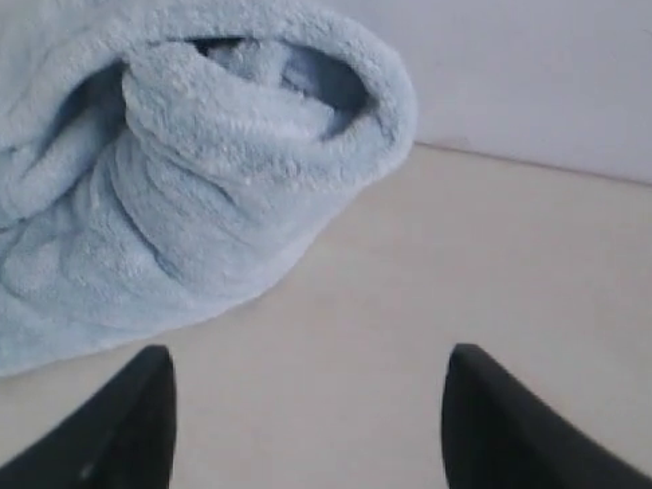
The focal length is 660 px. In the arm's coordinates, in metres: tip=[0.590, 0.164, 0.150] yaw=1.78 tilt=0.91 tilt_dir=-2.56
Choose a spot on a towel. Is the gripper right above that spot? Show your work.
Towel: pixel (179, 120)
Spot straight below the gripper: (479, 479)
Gap right in the picture ≈ -0.071 m
Gap up in the picture ≈ 0.107 m
Picture right, in the arm's axes = (cos(yaw), sin(yaw)) = (cos(1.78), sin(1.78)) = (-0.208, 0.978)
Picture up, in the arm's axes = (-sin(yaw), cos(yaw)) = (-0.978, -0.208)
Move = gap right × picture right + gap up × picture up = -0.071 × (-0.208, 0.978) + 0.107 × (-0.978, -0.208) = (-0.090, -0.092) m
Target = tip + move = (0.590, 0.164) + (-0.090, -0.092) = (0.500, 0.072) m
Length of the move = √((-0.090)² + (-0.092)²) = 0.129 m
Lined up (within 0.02 m)? 0.129 ≥ 0.02, so no
